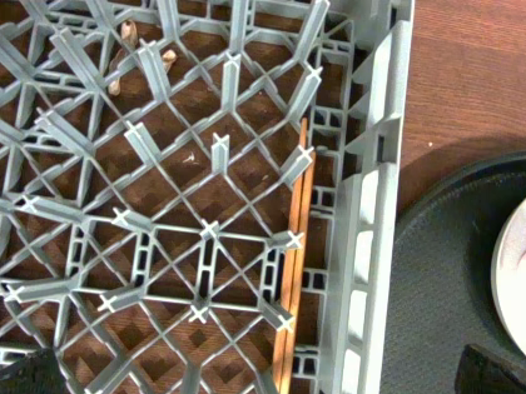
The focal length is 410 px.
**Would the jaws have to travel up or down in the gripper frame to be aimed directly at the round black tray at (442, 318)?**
In the tool frame, the vertical direction toward the round black tray at (442, 318) is down.

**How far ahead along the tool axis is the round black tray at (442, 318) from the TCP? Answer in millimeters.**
Something like 208 mm.

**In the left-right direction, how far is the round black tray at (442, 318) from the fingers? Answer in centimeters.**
15.7 cm right to line up with the round black tray at (442, 318).

